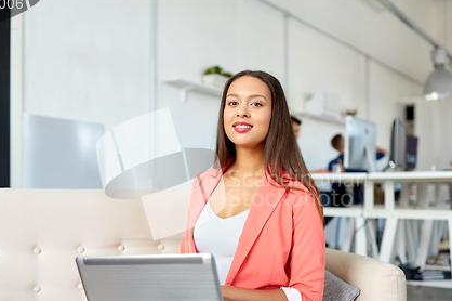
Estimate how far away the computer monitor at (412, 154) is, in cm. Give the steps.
Edges: (412, 135), (410, 170)
True size ~ 34.7 cm
Apparent size = sqrt((412 - 410)**2 + (170 - 135)**2) = 35 px
Focal length ~ 450 px
Depth = focal length * true size / apparent size = 450 * 34.7 / 35 = 446.1 cm
